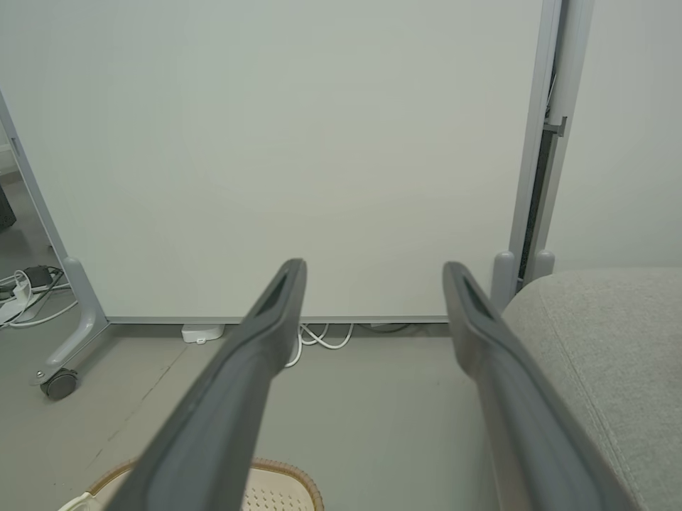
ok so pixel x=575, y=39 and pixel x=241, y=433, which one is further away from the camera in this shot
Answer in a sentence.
That's pixel x=575, y=39.
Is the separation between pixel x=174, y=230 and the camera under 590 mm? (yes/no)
No
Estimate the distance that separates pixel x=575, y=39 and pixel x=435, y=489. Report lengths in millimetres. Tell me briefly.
Looks like 745 mm.
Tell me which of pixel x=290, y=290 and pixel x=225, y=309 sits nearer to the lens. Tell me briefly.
Looks like pixel x=290, y=290.
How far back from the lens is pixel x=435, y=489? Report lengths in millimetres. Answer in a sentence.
Pixel x=435, y=489 sits about 528 mm away.
